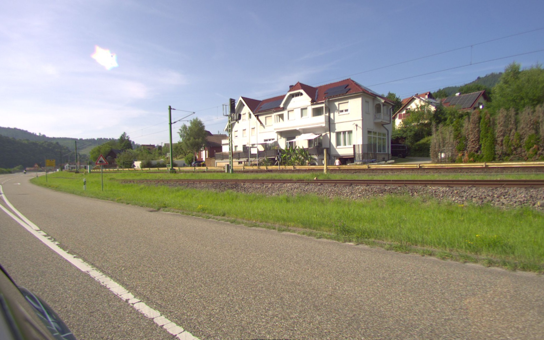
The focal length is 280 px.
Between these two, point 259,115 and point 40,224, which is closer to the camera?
point 40,224

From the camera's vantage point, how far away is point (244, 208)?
32.4 ft

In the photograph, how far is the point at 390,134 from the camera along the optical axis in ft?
134

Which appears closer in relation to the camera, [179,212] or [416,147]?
[179,212]

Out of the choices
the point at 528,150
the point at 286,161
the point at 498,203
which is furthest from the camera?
the point at 286,161

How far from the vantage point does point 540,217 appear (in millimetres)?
6726

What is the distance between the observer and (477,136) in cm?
2191

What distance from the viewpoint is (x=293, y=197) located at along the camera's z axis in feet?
37.8

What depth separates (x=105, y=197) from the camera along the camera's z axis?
17.0 metres

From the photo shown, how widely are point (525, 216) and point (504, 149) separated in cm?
1907

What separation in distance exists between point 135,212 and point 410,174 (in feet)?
45.0

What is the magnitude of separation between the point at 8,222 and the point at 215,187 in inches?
348

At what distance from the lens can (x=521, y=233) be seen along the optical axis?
546 cm

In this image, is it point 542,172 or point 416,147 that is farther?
point 416,147

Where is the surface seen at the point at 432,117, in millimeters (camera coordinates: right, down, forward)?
(26741, -8123, 45851)

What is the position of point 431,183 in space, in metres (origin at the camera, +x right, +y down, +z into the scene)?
(6.58, 0.55, 11.38)

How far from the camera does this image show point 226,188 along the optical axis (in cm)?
1539

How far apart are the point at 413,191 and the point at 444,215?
200 centimetres

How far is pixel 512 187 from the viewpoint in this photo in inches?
342

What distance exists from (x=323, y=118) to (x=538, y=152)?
21.3m

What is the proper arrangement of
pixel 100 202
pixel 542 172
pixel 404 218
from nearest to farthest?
pixel 404 218 < pixel 542 172 < pixel 100 202

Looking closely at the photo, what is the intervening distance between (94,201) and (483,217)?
18.2m

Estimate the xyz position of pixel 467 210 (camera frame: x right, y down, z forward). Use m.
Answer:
(5.41, 1.09, 7.67)
